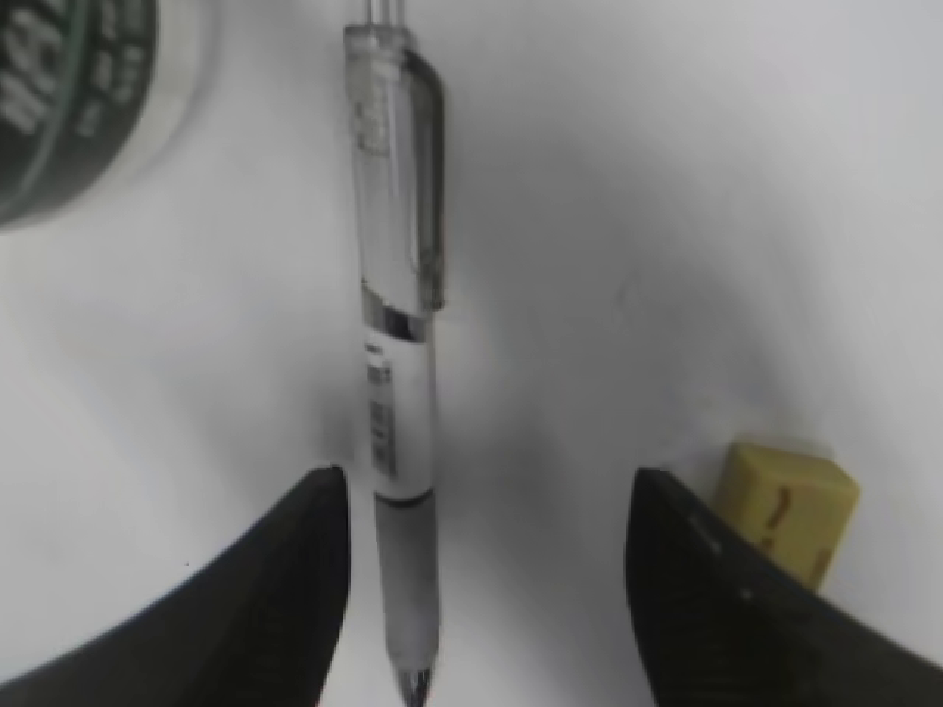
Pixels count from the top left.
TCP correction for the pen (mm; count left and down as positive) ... [+16, -66]
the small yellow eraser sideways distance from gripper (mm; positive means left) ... -59
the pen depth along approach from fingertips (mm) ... 29
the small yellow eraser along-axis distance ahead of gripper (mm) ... 19
